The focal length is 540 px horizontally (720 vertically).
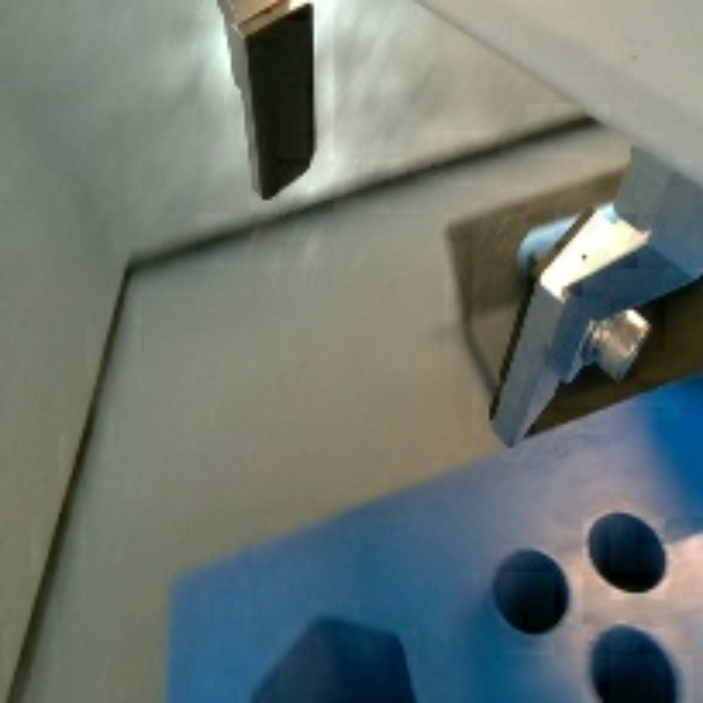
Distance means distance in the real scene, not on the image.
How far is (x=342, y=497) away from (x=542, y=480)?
0.323 feet

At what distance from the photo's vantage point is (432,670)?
12.7 centimetres

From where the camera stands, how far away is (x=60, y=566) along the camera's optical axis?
0.774 ft

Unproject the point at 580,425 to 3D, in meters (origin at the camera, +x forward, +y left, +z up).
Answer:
(0.166, -0.071, -0.017)

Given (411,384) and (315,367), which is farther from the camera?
(315,367)

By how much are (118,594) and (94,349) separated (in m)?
0.137

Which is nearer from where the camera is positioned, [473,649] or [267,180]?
[473,649]

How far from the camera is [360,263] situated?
348 mm

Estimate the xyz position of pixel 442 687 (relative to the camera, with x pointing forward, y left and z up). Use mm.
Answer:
(124, -21, -59)

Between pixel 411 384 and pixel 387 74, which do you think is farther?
pixel 387 74

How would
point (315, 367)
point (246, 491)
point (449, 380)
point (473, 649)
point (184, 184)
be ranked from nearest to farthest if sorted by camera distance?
1. point (473, 649)
2. point (246, 491)
3. point (449, 380)
4. point (315, 367)
5. point (184, 184)

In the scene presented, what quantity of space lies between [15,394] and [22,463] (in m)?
0.032

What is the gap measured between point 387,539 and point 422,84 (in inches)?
12.53

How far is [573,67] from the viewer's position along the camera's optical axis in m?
0.069

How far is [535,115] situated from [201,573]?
13.96 inches

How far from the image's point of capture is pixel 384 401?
26.5 centimetres

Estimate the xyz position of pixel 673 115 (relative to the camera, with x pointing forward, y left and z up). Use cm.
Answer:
(6.3, -3.7, 2.1)

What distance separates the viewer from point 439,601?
138 mm

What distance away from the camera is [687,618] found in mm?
123

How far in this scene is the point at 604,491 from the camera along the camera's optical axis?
14.9cm

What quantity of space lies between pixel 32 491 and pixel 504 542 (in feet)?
0.691

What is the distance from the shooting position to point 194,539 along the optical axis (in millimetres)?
232

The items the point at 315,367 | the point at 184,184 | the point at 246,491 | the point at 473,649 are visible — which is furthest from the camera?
the point at 184,184
